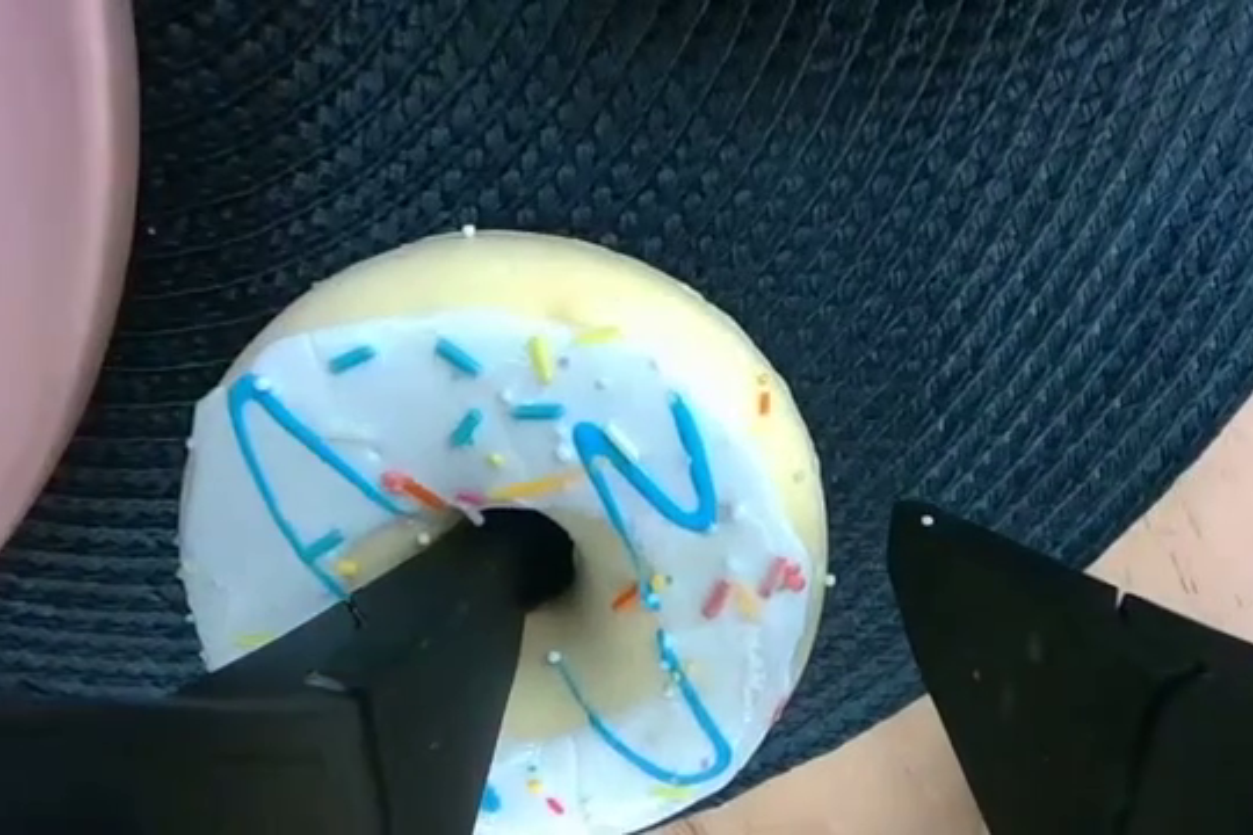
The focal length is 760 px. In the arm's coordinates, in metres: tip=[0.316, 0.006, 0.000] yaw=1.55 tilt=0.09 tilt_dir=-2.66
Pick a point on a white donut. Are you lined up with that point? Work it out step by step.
White donut: pixel (502, 372)
Going straight down, the gripper lands at: (729, 546)
Offset right in the picture ≈ -0.027 m
Offset up in the picture ≈ 0.030 m
Picture right, in the arm's axes = (cos(yaw), sin(yaw)) = (cos(1.55), sin(1.55)) = (0.021, 1.000)
Picture up, in the arm's axes = (-sin(yaw), cos(yaw)) = (-1.000, 0.021)
Move = offset right × picture right + offset up × picture up = -0.027 × (0.021, 1.000) + 0.030 × (-1.000, 0.021) = (-0.031, -0.026) m
Goal = tip + move = (0.316, 0.006) + (-0.031, -0.026) = (0.285, -0.020) m
Distance to move = √((-0.031)² + (-0.026)²) = 0.040 m
Lined up (within 0.02 m)? 0.040 ≥ 0.02, so no
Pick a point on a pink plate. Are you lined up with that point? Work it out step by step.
Pink plate: pixel (26, 77)
Going straight down, the gripper lands at: (729, 546)
Offset right in the picture ≈ -0.089 m
Offset up in the picture ≈ 0.063 m
Picture right, in the arm's axes = (cos(yaw), sin(yaw)) = (cos(1.55), sin(1.55)) = (0.021, 1.000)
Picture up, in the arm's axes = (-sin(yaw), cos(yaw)) = (-1.000, 0.021)
Move = offset right × picture right + offset up × picture up = -0.089 × (0.021, 1.000) + 0.063 × (-1.000, 0.021) = (-0.065, -0.088) m
Goal = tip + move = (0.316, 0.006) + (-0.065, -0.088) = (0.251, -0.082) m
Distance to move = √((-0.065)² + (-0.088)²) = 0.109 m
Lined up (within 0.02 m)? 0.109 ≥ 0.02, so no
